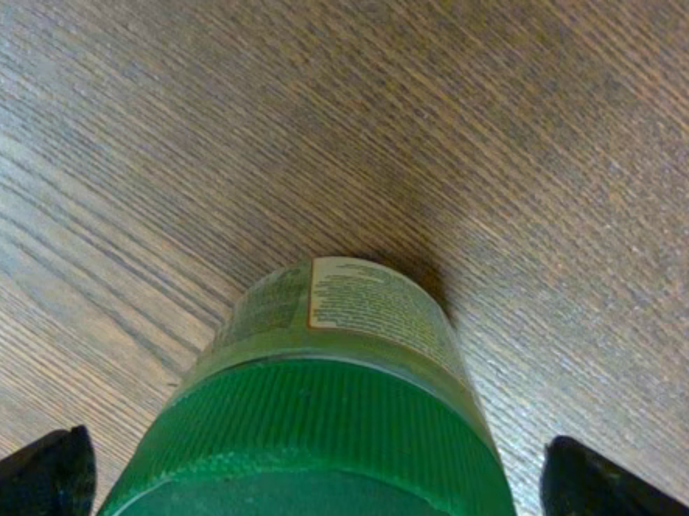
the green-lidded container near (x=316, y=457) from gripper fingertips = 0.03 m
